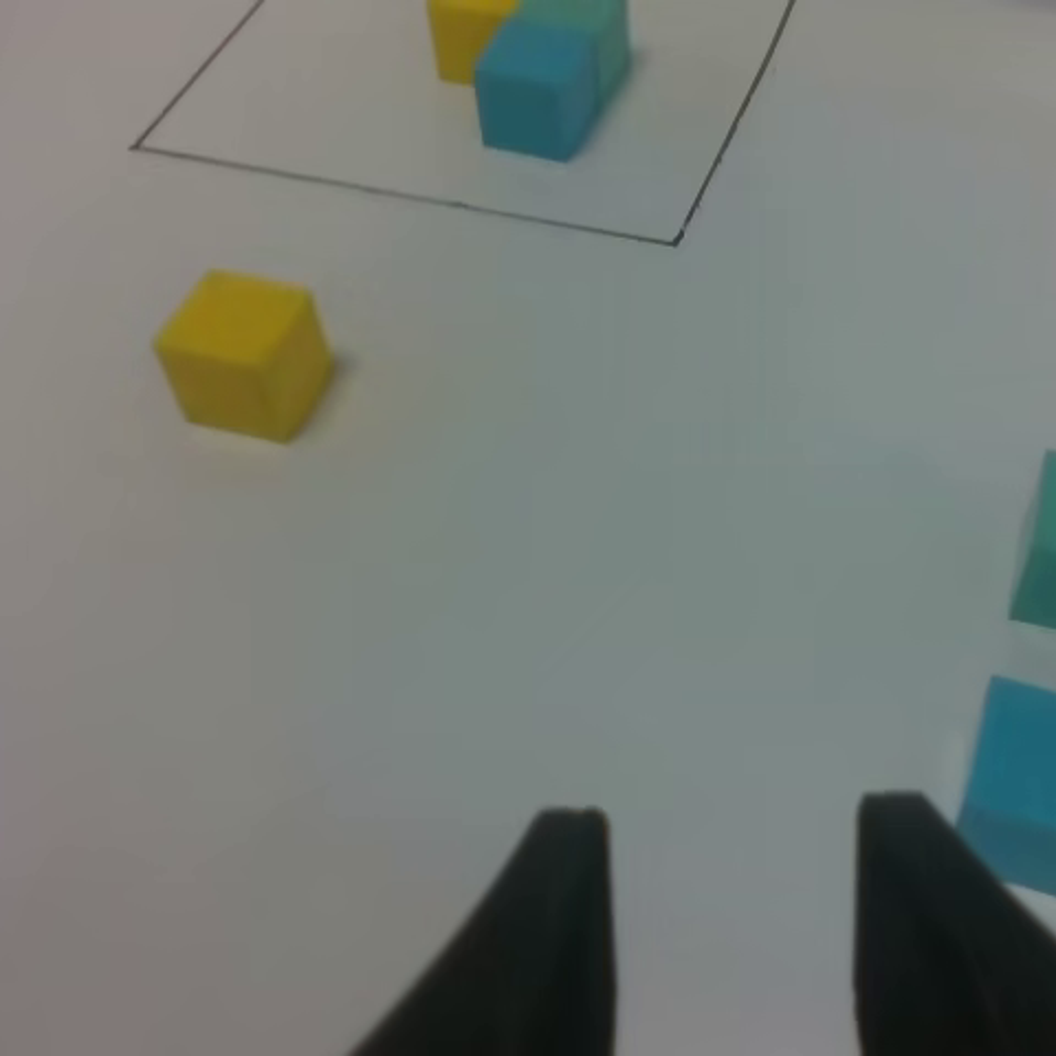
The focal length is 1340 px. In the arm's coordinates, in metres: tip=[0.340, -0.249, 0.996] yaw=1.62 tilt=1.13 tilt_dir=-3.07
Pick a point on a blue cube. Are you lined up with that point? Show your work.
Blue cube: at (1046, 784)
Spot straight below the gripper: below the image
Gap right in the image: about 0.089 m
Gap up in the image: about 0.120 m
Image right, in the arm's axes = (cos(yaw), sin(yaw)) = (cos(1.62), sin(1.62)) = (-0.049, 0.999)
Image up, in the arm's axes = (-sin(yaw), cos(yaw)) = (-0.999, -0.049)
Move = gap right * image right + gap up * image up = 0.089 * (-0.049, 0.999) + 0.120 * (-0.999, -0.049) = (-0.124, 0.083) m
Goal = tip + move = (0.340, -0.249) + (-0.124, 0.083) = (0.216, -0.166) m
Length of the move = sqrt((-0.124)^2 + 0.083^2) = 0.149 m
Lined up (within 0.02 m)? 0.149 >= 0.02, so no
